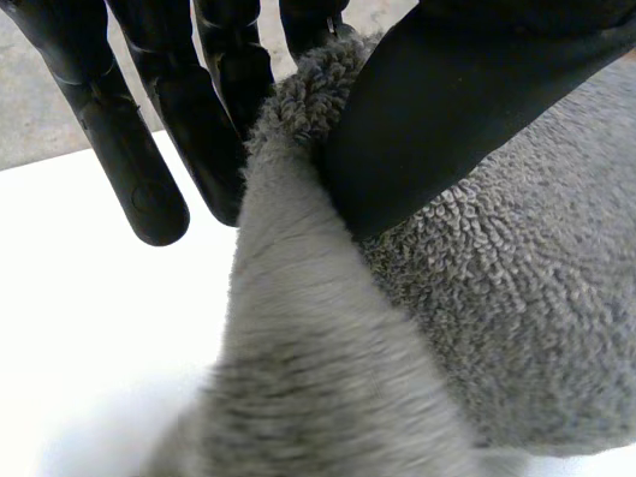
Query: Can you tell how far point [36, 224] is from the camera? Use centimetres. Tell me briefly.
Result: The distance between the lens and point [36, 224] is 47.3 cm.
Query: Of the two, point [356, 6] and point [91, 362], which one is farther back? Use a full sentence.
Result: Out of point [356, 6] and point [91, 362], the one further from the camera is point [356, 6].
Query: between point [5, 209] and point [64, 288] which is further from camera
Use a full sentence.
Result: Of the pair point [5, 209] and point [64, 288], the one farther out is point [5, 209].
Query: Guess how far point [277, 60] is from the lens. Use centimetres. Tell me briefly.
Result: Looking through the camera, point [277, 60] is about 73.8 cm away.
Query: How far does point [116, 251] lie from the point of view of this shot? Use centimetres. Use a full sentence.
Result: From the look of it, point [116, 251] is 42.7 cm from the camera.
